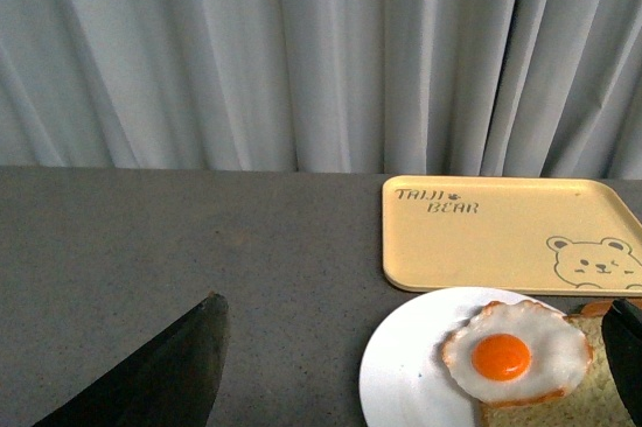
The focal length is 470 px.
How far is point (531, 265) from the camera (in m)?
0.507
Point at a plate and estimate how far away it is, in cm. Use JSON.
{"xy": [421, 421], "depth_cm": 33.9}
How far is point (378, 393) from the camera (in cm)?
34.1
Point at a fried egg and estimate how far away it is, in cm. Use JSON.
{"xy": [517, 355], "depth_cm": 33.8}
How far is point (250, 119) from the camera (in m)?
0.653
